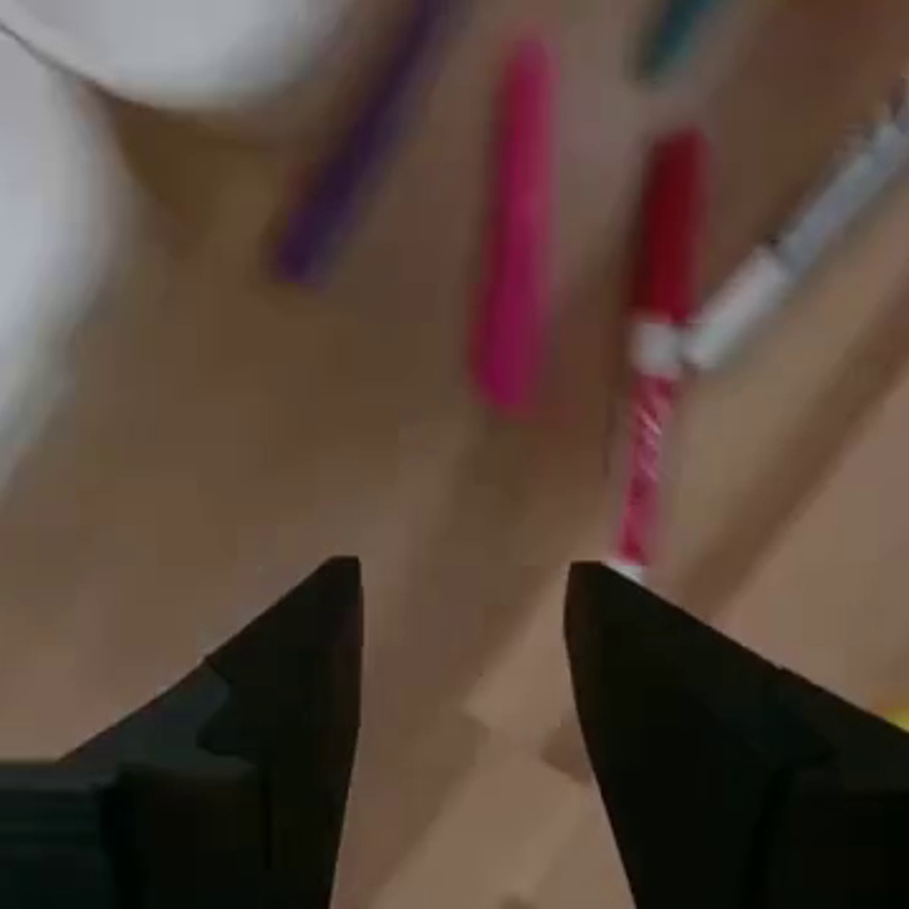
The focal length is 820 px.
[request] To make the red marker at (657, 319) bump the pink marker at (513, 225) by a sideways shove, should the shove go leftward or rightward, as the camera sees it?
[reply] leftward
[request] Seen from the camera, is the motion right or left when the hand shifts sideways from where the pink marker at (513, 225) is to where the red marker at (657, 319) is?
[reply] right
